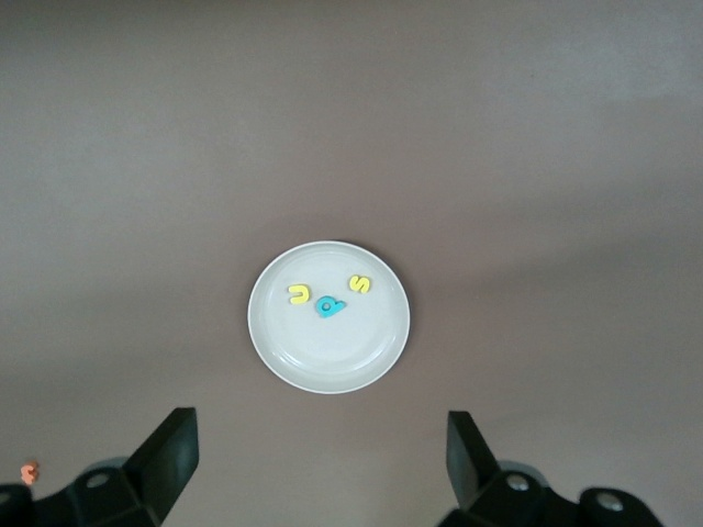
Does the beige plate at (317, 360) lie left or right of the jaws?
Aligning the TCP with the beige plate at (317, 360) requires a shift to the left.
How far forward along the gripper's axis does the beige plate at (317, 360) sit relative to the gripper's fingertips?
For the fingertips to be even with the beige plate at (317, 360), the arm must advance 379 mm.
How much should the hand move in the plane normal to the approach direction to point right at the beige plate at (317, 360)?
The alignment correction needed for the beige plate at (317, 360) in the gripper's frame is 33 mm to the left and 109 mm down.
